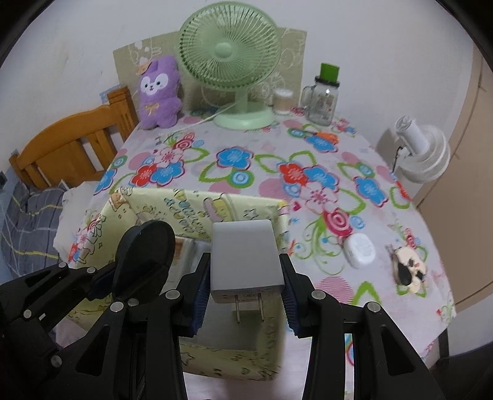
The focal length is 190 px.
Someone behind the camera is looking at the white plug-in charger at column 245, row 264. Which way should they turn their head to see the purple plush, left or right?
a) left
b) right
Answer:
a)
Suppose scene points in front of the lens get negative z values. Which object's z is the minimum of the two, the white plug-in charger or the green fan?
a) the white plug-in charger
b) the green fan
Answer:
b)
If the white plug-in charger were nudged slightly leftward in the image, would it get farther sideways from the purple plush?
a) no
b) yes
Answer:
a)
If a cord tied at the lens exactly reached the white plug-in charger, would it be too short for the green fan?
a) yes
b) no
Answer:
a)
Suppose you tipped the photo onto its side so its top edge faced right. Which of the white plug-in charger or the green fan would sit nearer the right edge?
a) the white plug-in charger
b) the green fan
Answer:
b)
